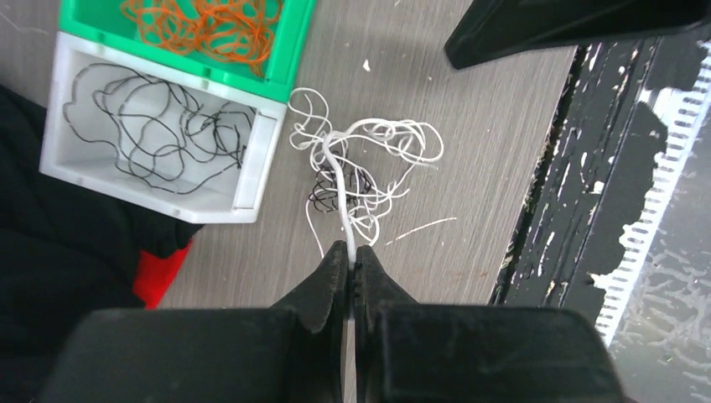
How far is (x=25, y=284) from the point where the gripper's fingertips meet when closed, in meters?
0.222

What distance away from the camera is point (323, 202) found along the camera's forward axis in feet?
1.263

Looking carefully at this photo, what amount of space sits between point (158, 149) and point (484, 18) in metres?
0.348

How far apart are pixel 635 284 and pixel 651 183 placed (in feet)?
0.356

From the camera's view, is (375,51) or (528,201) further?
(528,201)

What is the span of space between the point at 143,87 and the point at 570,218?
44.9cm

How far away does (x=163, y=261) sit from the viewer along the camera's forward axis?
0.390 meters

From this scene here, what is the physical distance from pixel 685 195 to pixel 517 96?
0.199 metres

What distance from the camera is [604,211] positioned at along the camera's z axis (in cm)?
36.9

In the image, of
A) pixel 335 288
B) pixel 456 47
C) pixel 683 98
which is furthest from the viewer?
pixel 683 98

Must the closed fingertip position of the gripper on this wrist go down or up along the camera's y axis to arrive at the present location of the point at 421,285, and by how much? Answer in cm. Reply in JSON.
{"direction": "down", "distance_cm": 7.1}

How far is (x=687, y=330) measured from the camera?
39.0 centimetres

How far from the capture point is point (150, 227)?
37.4 cm

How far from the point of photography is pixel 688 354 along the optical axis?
39.5cm

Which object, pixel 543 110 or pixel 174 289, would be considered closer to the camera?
pixel 543 110

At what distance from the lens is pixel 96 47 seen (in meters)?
0.287

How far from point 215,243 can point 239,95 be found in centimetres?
17.7

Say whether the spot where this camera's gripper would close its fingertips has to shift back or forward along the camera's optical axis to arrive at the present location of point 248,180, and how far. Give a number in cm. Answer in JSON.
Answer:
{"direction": "forward", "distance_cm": 19.2}

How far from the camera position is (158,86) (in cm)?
35.5

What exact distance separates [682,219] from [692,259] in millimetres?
46

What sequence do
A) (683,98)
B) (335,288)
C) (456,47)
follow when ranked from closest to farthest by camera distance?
(335,288), (456,47), (683,98)

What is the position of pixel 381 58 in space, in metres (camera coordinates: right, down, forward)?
(0.025, -0.142, 0.353)

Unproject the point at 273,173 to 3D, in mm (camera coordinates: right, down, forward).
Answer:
(-85, -32, 381)

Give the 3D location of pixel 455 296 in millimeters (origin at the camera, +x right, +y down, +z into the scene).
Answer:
(111, 102, 398)

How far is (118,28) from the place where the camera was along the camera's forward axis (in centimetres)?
32.2

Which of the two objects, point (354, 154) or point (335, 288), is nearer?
point (335, 288)

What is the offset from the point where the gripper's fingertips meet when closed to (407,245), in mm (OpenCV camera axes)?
(58, 27, 241)
